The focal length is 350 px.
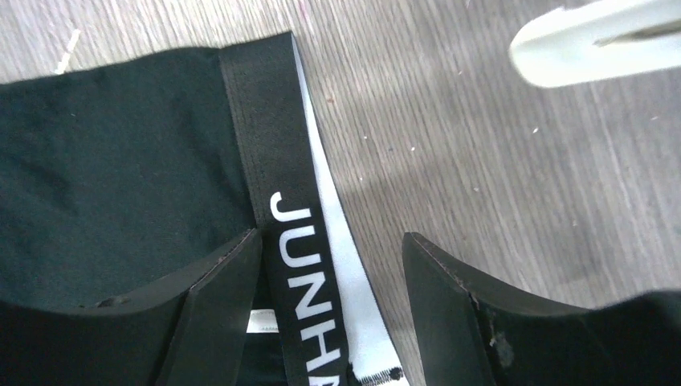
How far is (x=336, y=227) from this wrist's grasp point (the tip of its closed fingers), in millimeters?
7

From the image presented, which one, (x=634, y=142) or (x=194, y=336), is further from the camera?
(x=634, y=142)

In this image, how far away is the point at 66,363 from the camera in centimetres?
4.8

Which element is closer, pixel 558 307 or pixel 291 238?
pixel 558 307

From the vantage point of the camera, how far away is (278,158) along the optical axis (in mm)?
150

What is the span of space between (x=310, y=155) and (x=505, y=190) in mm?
86

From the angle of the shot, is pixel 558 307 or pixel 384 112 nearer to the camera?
pixel 558 307

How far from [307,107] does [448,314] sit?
10.0 cm

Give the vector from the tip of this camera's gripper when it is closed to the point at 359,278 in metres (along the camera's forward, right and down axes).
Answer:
(0.005, 0.013, 0.018)

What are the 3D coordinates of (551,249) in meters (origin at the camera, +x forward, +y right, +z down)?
(0.151, 0.094, 0.023)

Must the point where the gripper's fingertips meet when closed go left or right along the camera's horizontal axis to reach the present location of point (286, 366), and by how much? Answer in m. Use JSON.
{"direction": "left", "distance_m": 0.018}

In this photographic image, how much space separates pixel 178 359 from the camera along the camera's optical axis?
0.073m

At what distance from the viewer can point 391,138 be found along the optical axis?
0.491ft

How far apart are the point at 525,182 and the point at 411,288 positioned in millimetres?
69

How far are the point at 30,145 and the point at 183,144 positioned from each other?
0.067 metres

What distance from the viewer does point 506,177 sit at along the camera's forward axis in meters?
0.149

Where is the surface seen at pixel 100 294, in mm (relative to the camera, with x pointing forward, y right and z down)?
(154, -106, 44)

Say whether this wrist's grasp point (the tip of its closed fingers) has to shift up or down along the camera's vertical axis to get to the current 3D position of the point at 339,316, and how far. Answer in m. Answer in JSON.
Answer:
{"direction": "down", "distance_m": 0.034}

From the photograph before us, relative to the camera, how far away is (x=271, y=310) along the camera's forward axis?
0.502 ft

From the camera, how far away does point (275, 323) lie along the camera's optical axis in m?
0.153

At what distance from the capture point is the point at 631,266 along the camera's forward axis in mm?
151

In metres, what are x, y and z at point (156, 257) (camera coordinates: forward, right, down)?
(0.153, -0.079, 0.027)

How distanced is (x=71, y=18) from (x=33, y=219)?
0.295ft

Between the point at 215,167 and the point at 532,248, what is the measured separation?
0.143 meters

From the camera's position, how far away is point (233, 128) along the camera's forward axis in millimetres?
149
